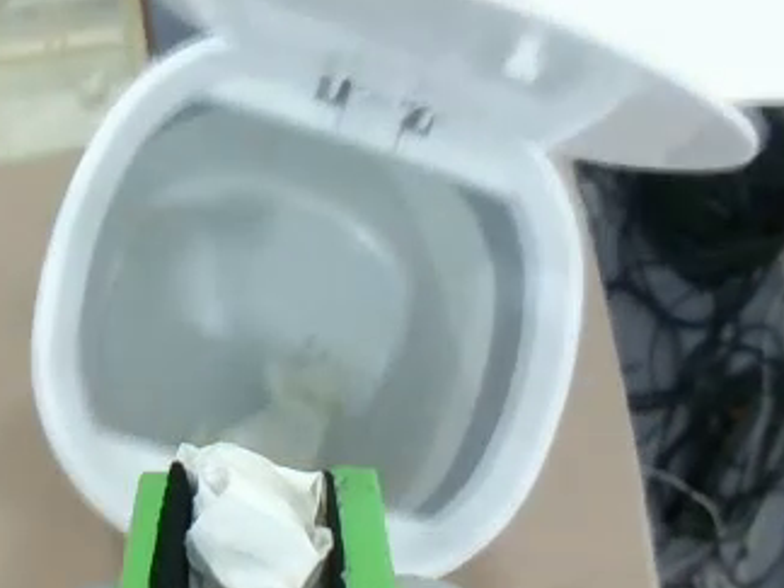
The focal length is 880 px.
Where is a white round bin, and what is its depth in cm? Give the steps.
Location: (318, 243)
Opposite edges: (80, 163), (574, 349)
Apparent size = sqrt((574 - 80)^2 + (349 - 163)^2) = 528 px
Actual size: about 13.3 cm
Distance = focal length * actual size / apparent size = 880 * 13.3 / 528 = 22.2 cm
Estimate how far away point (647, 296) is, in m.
1.331
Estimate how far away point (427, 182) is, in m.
0.234
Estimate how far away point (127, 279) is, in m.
0.226
